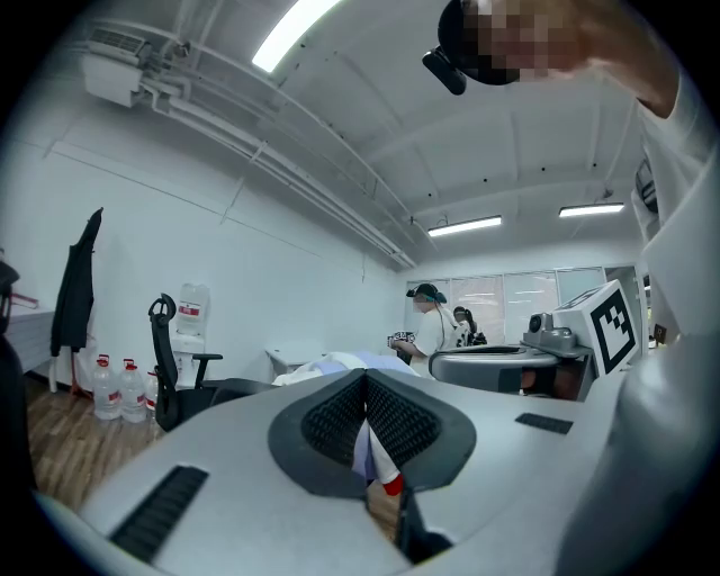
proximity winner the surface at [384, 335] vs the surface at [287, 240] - the surface at [287, 240]
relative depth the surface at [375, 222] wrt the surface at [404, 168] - 96 cm
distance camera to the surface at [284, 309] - 195 cm
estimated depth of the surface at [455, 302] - 314 cm
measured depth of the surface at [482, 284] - 288 cm
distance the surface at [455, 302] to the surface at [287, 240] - 317 cm
